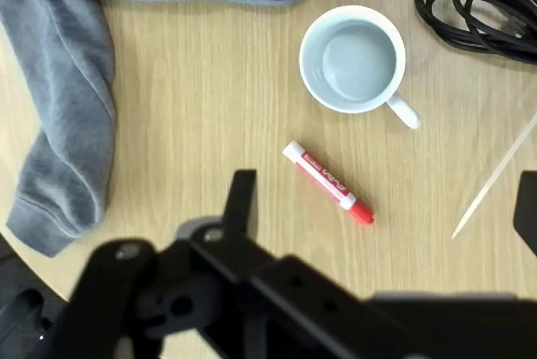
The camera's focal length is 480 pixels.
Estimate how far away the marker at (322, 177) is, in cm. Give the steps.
Actual size ≈ 12.0 cm
Endpoints: (288, 145), (372, 223)
Apparent size = √((372 - 288)² + (223 - 145)²) = 115 px
Depth = focal length × actual size / apparent size = 480 × 12.0 / 115 = 50.1 cm
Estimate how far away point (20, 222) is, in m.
0.567
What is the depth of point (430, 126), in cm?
49.8
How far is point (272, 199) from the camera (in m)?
0.542
